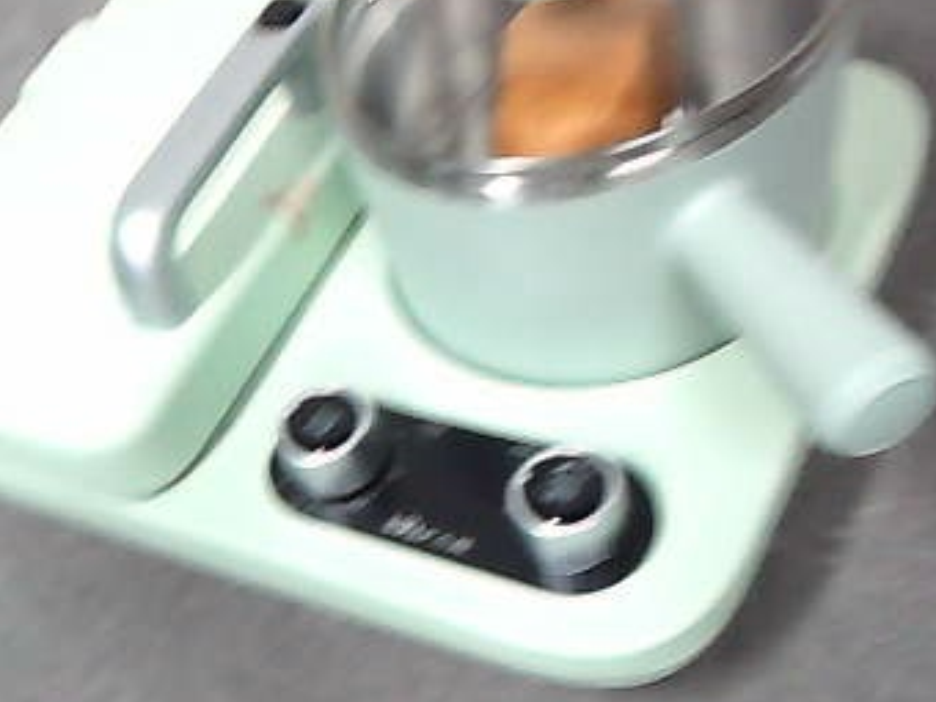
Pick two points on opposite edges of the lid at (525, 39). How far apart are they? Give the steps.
Physical size ~ 14.6 cm
Opposite edges: (328, 39), (832, 39)
Apparent size = 832 - 328 = 504 px
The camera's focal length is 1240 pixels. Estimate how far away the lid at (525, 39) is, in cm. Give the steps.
Depth = focal length * physical size / apparent size = 1240 * 14.6 / 504 = 35.9 cm
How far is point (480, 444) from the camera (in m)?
0.405
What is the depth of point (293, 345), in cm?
45.8
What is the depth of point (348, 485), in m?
0.406
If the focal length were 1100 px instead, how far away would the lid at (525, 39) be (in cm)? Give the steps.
Depth = focal length * physical size / apparent size = 1100 * 14.6 / 504 = 31.9 cm
